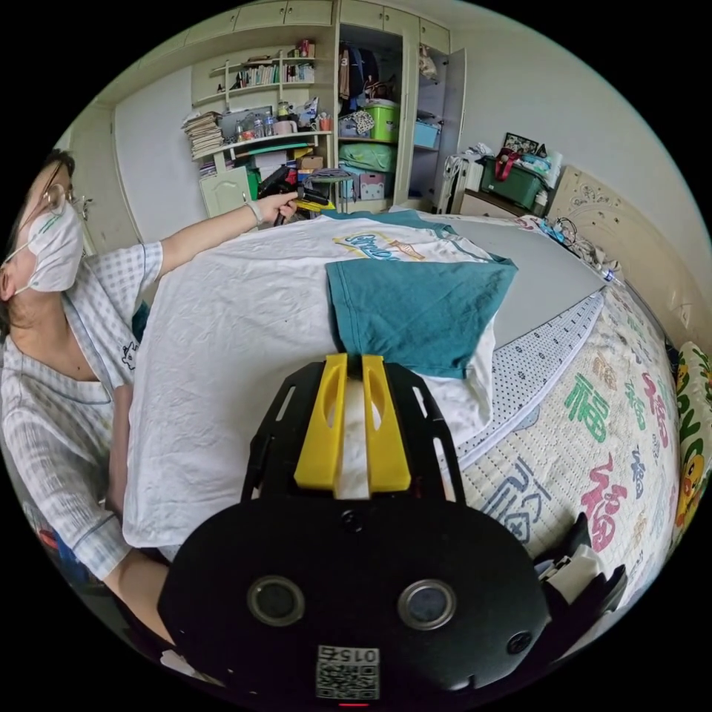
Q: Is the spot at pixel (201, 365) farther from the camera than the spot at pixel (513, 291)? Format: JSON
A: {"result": false}
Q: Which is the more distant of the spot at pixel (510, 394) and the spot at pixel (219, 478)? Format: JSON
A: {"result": "spot at pixel (510, 394)"}
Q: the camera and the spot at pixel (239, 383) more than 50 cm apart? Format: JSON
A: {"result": false}
